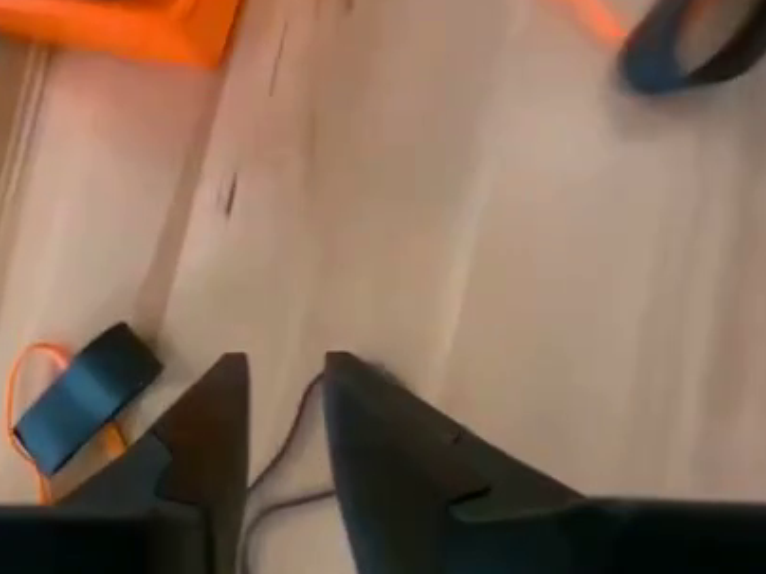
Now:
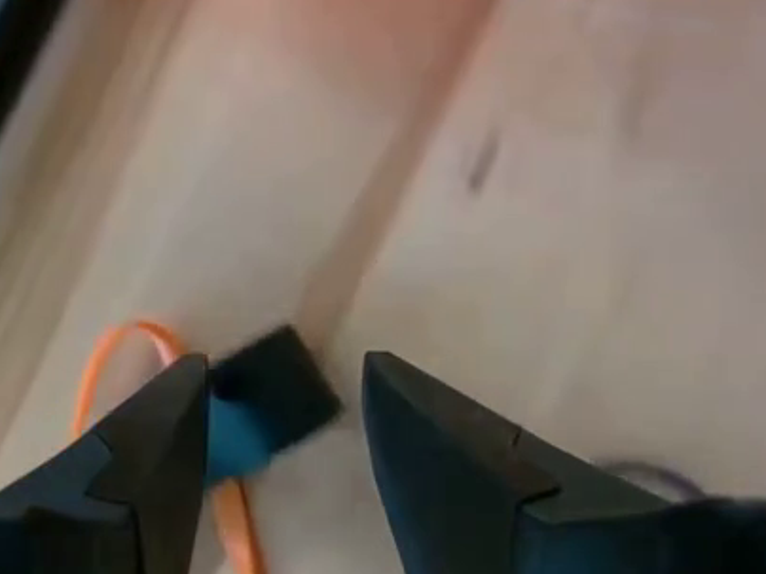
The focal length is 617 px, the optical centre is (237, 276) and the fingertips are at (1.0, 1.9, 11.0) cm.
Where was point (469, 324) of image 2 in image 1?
[239, 305]
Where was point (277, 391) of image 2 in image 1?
[123, 363]
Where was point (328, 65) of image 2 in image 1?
[129, 149]
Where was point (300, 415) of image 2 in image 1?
[140, 376]
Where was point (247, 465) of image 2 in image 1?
[111, 415]
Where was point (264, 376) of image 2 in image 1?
[112, 356]
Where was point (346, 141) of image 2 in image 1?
[147, 198]
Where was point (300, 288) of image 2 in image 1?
[135, 298]
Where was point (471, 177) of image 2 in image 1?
[224, 210]
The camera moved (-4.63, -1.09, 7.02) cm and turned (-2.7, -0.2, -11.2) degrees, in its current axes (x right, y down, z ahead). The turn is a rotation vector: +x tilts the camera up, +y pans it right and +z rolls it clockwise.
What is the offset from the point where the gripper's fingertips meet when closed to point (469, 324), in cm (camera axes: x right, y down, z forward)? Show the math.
Same point in image 1: (239, 305)
Lens distortion: small
Without the rotation = (239, 305) rotated by (2.7, 0.2, 11.2) degrees = (238, 276)
Shift in x = 238 - 469 = -231 px
Pixels from centre = 238 - 237 = 1 px
Depth = (focal length * move right - pixels from centre * move ahead) / shift = (617 * (-4.63) - 1 * 7.02) / (-231) = (-2856.71 - 7.02) / (-231) = -2863.73 / (-231) = 12.4 cm
Right of the camera = (x - centre x) * depth / focal length = (469 - 237) * 12.4 / 617 = 4.7 cm
Down from the camera = (y - centre y) * depth / focal length = (324 - 276) * 12.4 / 617 = 1.0 cm
From the fingertips = (right, down, depth) - fingertips = (4.7, 1.0, 12.4) - (1.0, 1.9, 11.0) = (3.7, -0.9, 1.4) cm
Between the fingers? no
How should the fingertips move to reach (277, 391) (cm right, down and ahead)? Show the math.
Same point in image 1: (123, 363)
Lens distortion: small
Without the rotation = (123, 363) rotated by (2.7, 0.2, 11.2) degrees = (114, 310)
Shift in x = 114 - 277 = -163 px
Pixels from centre = 114 - 237 = -123 px
Depth = (focal length * move right - pixels from centre * move ahead) / shift = (617 * (-4.63) - (-123) * 7.02) / (-163) = (-2856.71 - (-863.46)) / (-163) = -1993.25 / (-163) = 12.2 cm
Right of the camera = (x - centre x) * depth / focal length = (277 - 237) * 12.2 / 617 = 0.8 cm
Down from the camera = (y - centre y) * depth / focal length = (391 - 276) * 12.2 / 617 = 2.3 cm
From the fingertips = (right, down, depth) - fingertips = (0.8, 2.3, 12.2) - (1.0, 1.9, 11.0) = (-0.2, 0.4, 1.2) cm
Between the fingers? maybe
